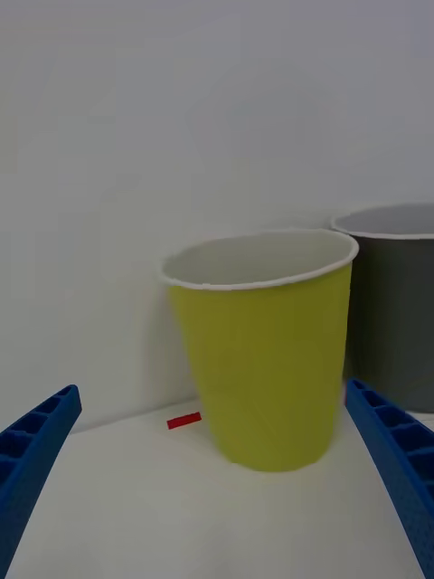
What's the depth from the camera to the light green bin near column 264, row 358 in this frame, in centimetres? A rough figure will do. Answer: 32cm
